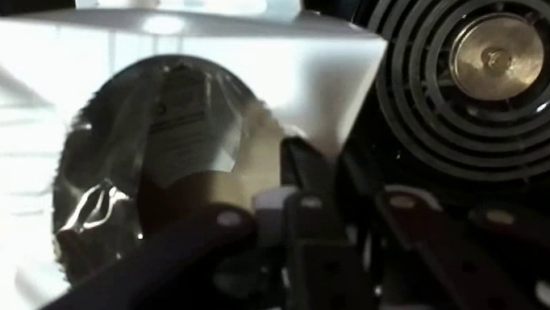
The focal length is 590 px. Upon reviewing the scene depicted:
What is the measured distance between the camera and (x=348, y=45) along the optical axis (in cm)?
16.1

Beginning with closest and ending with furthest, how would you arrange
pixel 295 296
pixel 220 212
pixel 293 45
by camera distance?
1. pixel 295 296
2. pixel 220 212
3. pixel 293 45

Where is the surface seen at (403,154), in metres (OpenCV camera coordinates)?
(0.097, -0.001, 0.465)

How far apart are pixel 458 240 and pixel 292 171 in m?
0.05

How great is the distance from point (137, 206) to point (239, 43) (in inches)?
2.23

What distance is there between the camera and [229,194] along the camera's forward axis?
175 mm

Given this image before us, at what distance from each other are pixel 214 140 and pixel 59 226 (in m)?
0.05

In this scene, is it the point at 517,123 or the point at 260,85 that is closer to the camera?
the point at 260,85

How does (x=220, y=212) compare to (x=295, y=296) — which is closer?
(x=295, y=296)

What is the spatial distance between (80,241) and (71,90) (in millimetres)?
45

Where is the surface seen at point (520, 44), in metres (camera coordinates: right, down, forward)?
(0.171, -0.078, 0.429)

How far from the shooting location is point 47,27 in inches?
5.98

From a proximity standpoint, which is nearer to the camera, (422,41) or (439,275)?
(439,275)

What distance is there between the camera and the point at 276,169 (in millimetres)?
169

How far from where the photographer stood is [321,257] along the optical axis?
0.339 ft

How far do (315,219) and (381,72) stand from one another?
0.33 m

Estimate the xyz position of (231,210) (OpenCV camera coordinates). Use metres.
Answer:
(-0.009, 0.012, 0.126)

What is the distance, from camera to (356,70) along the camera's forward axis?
0.16m

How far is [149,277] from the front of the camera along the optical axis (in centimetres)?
10.2

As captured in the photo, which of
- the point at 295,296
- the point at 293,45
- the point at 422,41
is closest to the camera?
the point at 295,296

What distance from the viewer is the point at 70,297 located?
0.317 feet

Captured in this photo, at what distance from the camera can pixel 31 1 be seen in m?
0.43
